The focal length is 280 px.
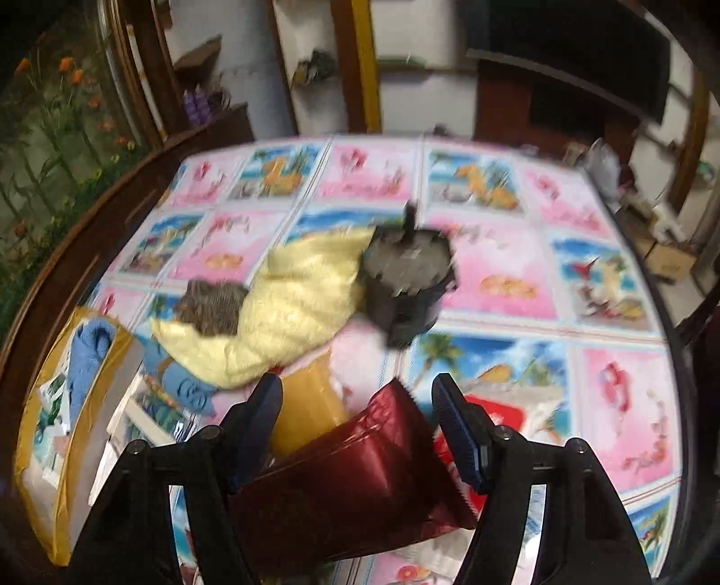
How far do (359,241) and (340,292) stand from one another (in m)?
0.033

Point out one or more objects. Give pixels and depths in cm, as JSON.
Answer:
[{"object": "yellow cloth", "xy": [279, 311], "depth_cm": 16.0}, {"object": "rolled blue cloth", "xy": [187, 389], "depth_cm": 16.1}, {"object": "dark red pouch", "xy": [356, 468], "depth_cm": 10.2}, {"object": "dark ashtray-like pot", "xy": [407, 279], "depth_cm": 16.0}, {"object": "yellow pouch", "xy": [311, 407], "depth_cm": 14.6}]

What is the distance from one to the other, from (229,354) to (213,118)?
1.493 metres

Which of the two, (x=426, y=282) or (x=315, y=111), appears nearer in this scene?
(x=426, y=282)

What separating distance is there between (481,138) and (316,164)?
1.238m

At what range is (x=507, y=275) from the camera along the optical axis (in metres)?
0.224

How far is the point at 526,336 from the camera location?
186mm

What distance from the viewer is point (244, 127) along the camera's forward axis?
4.181 feet

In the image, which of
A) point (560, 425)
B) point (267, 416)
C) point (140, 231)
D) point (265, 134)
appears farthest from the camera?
point (265, 134)

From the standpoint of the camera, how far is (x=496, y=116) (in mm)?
1019

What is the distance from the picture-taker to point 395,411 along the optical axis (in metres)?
0.113

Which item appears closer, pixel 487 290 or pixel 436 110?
pixel 487 290

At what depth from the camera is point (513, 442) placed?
0.067 metres

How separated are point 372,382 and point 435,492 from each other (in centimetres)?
9.2

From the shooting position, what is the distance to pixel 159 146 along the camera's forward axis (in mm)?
897

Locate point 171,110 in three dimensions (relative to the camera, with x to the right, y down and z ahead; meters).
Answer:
(-0.945, -0.997, 0.909)

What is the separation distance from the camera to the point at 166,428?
158mm

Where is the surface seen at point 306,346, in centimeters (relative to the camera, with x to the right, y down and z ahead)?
(-3.2, 2.6, 17.1)
